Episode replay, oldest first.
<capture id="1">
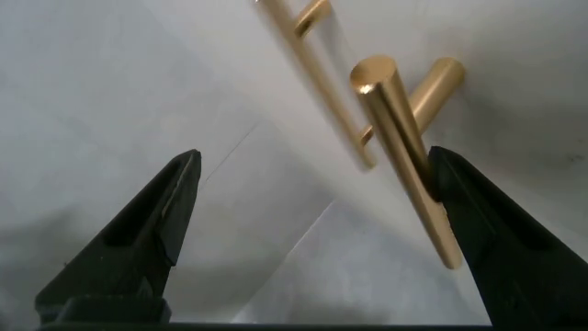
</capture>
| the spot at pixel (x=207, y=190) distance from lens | 0.63 metres |
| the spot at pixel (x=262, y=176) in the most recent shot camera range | 0.69 metres |
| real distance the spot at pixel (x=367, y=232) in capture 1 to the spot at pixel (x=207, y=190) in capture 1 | 0.42 metres |
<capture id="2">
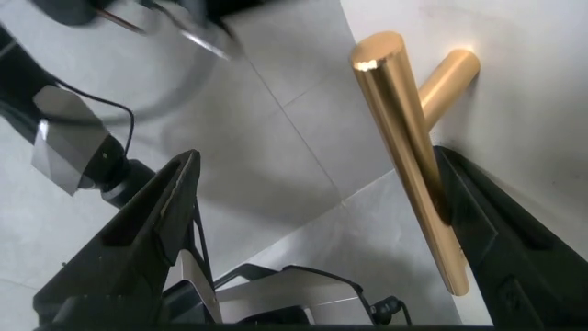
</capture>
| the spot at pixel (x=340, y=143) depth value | 0.76 metres |
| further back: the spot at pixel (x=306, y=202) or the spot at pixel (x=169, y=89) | The spot at pixel (x=306, y=202) |
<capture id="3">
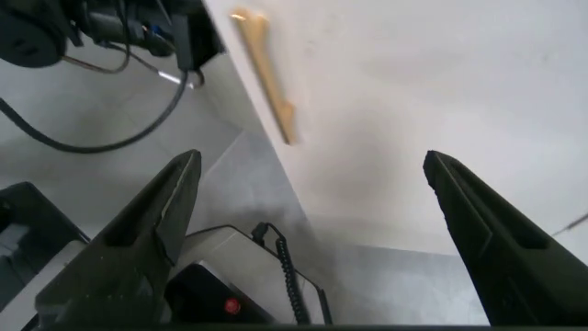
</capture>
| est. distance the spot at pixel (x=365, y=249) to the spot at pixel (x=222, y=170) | 0.51 metres |
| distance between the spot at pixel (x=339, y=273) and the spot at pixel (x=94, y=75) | 0.72 metres |
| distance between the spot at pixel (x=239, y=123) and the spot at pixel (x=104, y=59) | 0.46 metres |
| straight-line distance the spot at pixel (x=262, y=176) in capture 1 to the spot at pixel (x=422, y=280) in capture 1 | 0.42 metres |
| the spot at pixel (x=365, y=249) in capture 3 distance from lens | 0.78 metres |
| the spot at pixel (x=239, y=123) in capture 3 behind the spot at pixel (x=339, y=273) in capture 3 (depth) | 0.28 metres |
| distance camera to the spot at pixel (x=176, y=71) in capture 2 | 0.56 metres |
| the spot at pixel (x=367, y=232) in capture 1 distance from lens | 0.79 metres |
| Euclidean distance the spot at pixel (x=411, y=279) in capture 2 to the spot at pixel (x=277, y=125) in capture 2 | 0.46 metres |
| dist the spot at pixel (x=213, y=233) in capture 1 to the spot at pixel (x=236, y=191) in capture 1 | 0.11 metres |
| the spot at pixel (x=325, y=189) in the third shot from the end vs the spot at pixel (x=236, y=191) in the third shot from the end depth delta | 0.17 metres |
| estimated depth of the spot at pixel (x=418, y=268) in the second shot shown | 0.68 metres |
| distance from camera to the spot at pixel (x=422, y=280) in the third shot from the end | 0.66 metres |
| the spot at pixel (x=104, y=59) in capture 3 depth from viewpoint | 0.65 metres |
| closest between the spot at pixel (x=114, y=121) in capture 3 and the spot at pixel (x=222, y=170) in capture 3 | The spot at pixel (x=114, y=121) in capture 3 |
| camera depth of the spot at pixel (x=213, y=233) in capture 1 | 0.69 metres |
